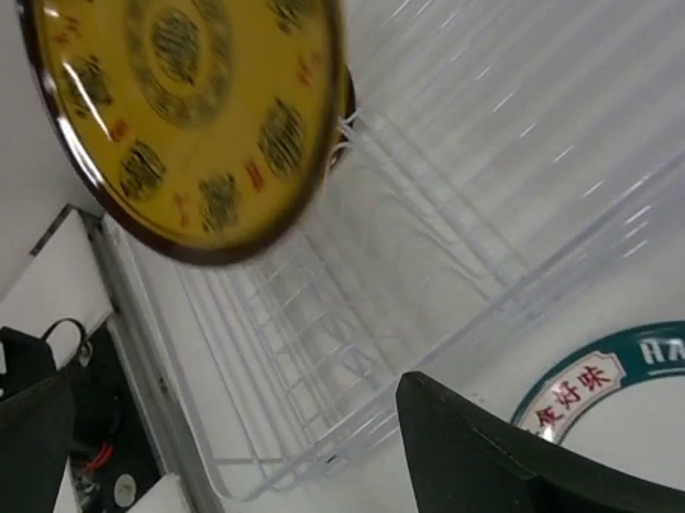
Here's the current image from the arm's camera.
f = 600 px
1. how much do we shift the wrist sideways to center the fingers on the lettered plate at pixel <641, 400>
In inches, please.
right: 7.9
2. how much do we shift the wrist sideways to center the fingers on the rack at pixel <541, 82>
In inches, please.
right: 7.9
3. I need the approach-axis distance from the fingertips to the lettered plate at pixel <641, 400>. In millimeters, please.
75
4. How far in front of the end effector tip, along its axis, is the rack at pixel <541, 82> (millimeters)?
293
